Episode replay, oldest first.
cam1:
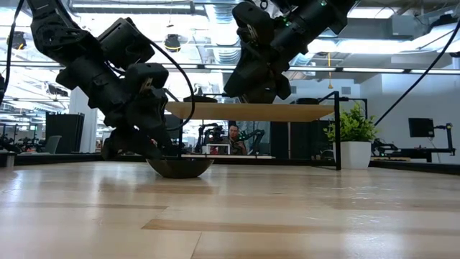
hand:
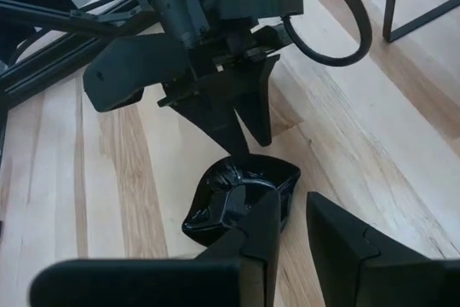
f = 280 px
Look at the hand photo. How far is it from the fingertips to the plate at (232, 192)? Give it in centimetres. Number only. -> 13.8
